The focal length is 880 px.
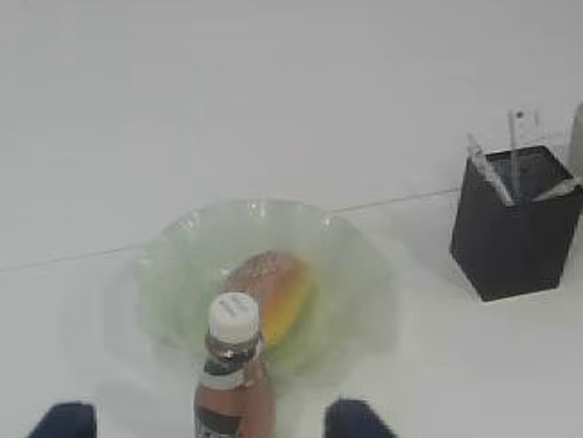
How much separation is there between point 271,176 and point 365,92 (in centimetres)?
19.9

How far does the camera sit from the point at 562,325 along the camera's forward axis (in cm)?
78.2

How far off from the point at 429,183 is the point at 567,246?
18.4 cm

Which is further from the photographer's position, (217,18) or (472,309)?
(217,18)

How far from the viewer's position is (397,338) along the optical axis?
2.507 ft

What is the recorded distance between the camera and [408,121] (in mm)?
1021

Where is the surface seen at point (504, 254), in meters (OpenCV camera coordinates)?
(0.178, 0.030, 0.770)

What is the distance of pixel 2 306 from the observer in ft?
2.559

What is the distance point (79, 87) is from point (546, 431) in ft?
2.188

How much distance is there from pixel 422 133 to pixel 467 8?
1.018ft

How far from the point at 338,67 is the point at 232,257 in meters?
0.392

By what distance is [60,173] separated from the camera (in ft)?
3.067

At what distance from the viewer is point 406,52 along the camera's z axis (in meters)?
1.139

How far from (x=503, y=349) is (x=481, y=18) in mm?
586

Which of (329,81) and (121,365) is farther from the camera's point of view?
(329,81)

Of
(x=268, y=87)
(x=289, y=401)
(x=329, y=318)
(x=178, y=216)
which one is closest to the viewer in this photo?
(x=289, y=401)

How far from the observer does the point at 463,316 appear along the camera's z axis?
0.786 metres

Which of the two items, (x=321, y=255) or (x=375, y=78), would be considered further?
(x=375, y=78)

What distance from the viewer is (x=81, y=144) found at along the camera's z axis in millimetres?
976

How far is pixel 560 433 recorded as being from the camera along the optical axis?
69.5 cm

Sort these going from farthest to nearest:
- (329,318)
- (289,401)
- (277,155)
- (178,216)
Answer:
(277,155)
(178,216)
(329,318)
(289,401)

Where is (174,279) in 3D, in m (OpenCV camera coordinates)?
(-0.103, 0.053, 0.775)

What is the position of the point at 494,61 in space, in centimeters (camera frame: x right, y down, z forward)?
(24.5, -19.2, 112.3)
